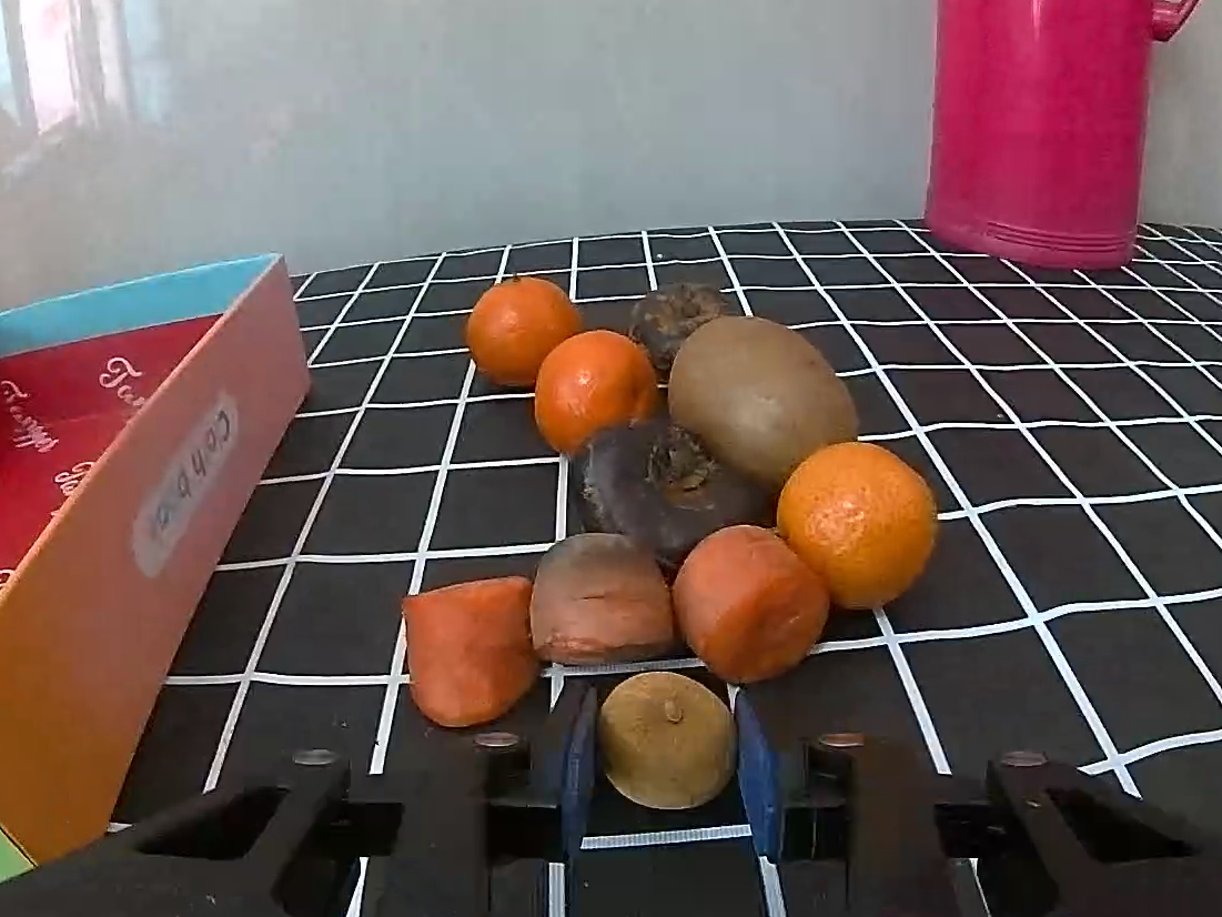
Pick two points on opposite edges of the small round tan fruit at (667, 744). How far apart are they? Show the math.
Physical size ≈ 2.6 cm
Edge pixels: (667, 672), (667, 810)
Apparent size = 810 - 672 = 138 px
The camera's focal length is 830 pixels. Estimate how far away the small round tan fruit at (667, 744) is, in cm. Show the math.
Distance = focal length · physical size / apparent size = 830 · 2.6 / 138 = 15.6 cm
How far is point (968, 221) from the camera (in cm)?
43.5
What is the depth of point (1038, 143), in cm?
39.1
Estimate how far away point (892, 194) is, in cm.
50.5
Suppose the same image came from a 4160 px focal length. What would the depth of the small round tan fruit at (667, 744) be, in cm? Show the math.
Distance = focal length · physical size / apparent size = 4160 · 2.6 / 138 = 78.4 cm
